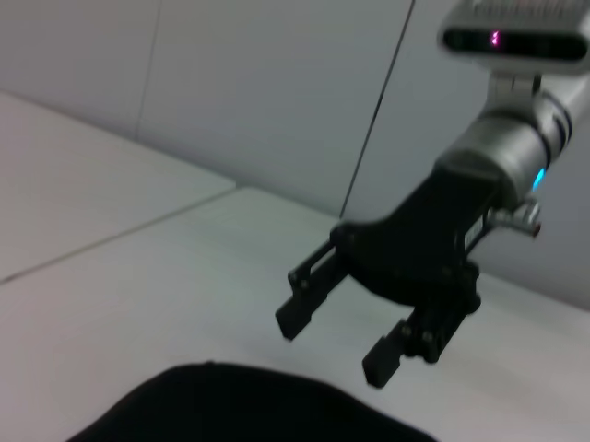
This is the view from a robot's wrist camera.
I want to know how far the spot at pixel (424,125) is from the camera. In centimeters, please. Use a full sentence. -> The distance from the camera to the spot at pixel (424,125) is 83.6 cm.
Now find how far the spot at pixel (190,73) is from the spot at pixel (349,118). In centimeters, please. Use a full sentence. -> The 3D distance between the spot at pixel (349,118) and the spot at pixel (190,73) comes to 28.0 cm.
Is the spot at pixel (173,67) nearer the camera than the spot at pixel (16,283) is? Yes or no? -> no
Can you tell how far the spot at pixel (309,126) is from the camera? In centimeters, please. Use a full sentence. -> The spot at pixel (309,126) appears at a camera distance of 89.2 cm.
